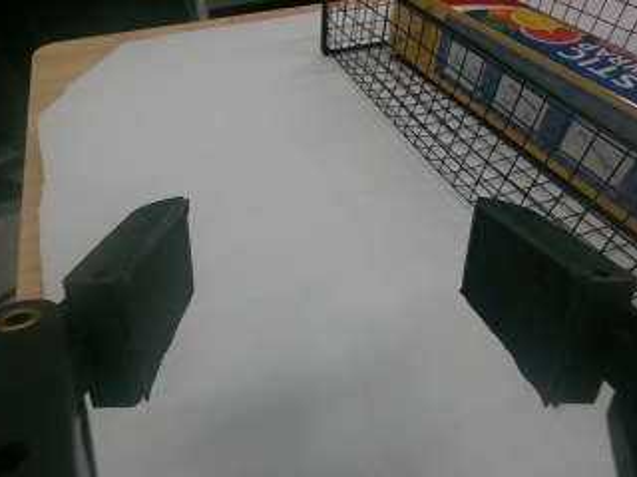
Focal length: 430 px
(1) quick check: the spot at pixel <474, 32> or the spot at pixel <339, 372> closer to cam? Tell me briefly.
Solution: The spot at pixel <339, 372> sits closer.
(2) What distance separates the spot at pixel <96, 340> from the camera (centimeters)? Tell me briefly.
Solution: 7.2 centimetres or so.
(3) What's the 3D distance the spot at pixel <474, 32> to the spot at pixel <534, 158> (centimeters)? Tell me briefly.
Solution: Just about 8.6 centimetres.
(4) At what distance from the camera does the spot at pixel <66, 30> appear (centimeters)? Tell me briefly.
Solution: 123.7 centimetres or so.
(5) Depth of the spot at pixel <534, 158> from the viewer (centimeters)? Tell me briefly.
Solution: 26.4 centimetres or so.
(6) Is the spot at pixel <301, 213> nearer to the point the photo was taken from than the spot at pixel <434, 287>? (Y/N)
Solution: N
